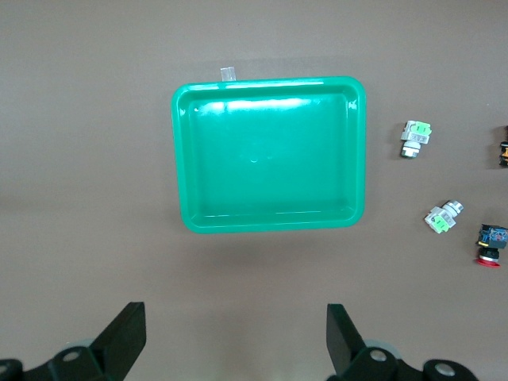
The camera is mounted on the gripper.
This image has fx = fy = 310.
**Question:** the green tray, width
Give it in cm. Round it. Tell me briefly.
**Answer:** Close to 33 cm.

**Question:** Give me the depth of the green tray. Give it in cm. Round it. Tell me briefly.
**Answer:** Around 57 cm.

